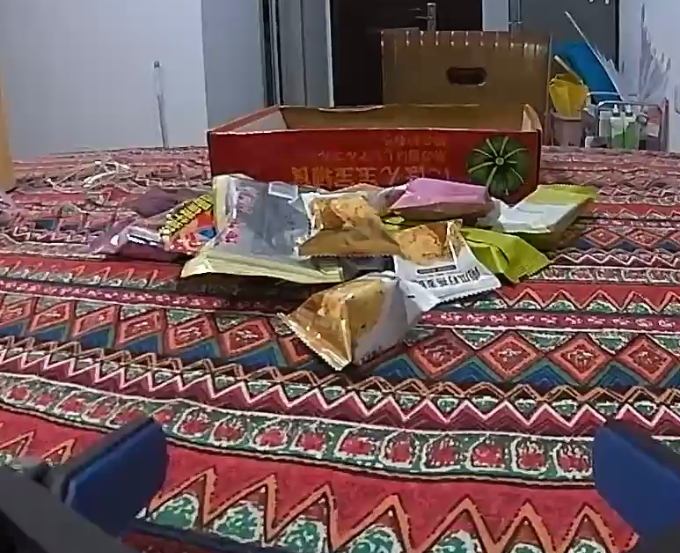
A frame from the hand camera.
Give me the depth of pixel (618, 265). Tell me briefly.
About 43.8 cm.
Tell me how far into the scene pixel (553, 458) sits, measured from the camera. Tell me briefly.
I'd estimate 24.3 cm.
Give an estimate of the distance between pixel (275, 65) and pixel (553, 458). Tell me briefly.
It's about 410.1 cm.
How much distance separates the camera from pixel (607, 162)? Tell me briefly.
About 76.6 cm from the camera.
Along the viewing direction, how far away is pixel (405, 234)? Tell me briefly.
Its depth is about 42.9 cm.
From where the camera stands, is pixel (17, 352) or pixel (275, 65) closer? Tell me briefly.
Pixel (17, 352), by the look of it.
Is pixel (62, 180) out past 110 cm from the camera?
no
